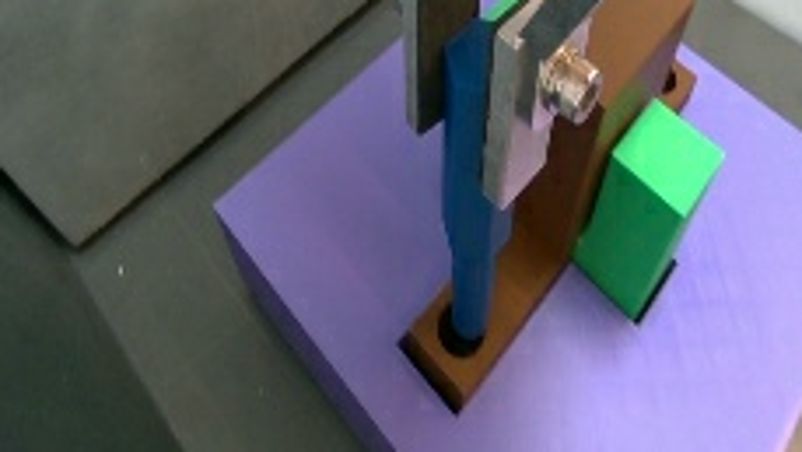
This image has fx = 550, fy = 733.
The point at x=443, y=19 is 165 mm above the table.
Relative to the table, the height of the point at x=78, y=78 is 47 mm.
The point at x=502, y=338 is 63 mm above the table.
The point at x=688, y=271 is 53 mm above the table.
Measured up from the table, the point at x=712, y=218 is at 53 mm.
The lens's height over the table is 256 mm.
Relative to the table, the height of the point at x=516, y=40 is 181 mm.
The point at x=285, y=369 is 0 mm above the table.
